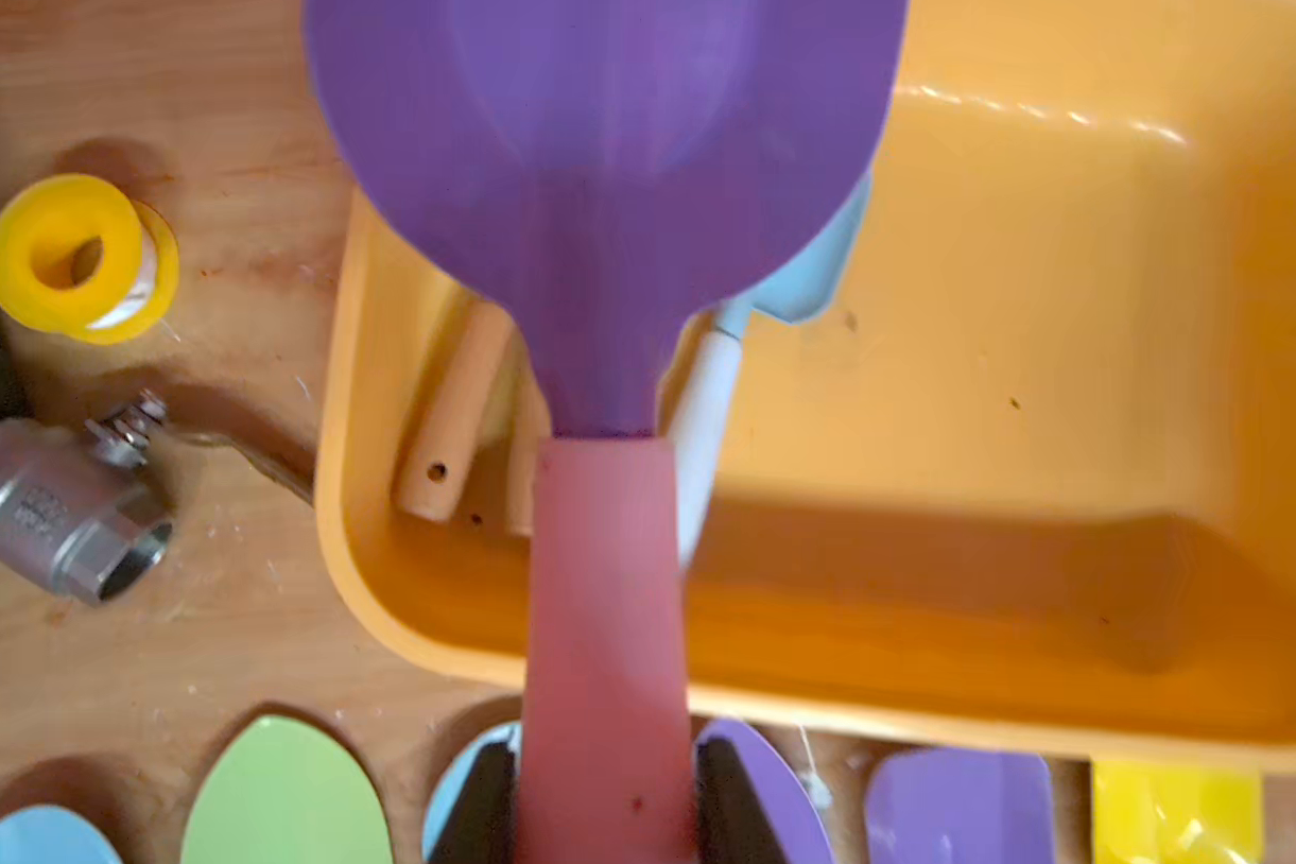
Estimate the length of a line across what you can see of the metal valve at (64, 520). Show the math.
True size ≈ 5.8 cm
Edges: (48, 426), (79, 600)
Size in the image = √((79 − 48)² + (600 − 426)²) = 177 px
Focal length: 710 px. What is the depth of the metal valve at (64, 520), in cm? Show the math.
Distance = focal length × true size / size in the image = 710 × 5.8 / 177 = 23.3 cm
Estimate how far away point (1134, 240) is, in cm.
30.8
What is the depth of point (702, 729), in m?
0.27
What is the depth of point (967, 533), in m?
0.29
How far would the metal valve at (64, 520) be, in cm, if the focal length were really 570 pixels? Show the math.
Distance = focal length × true size / size in the image = 570 × 5.8 / 177 = 18.7 cm
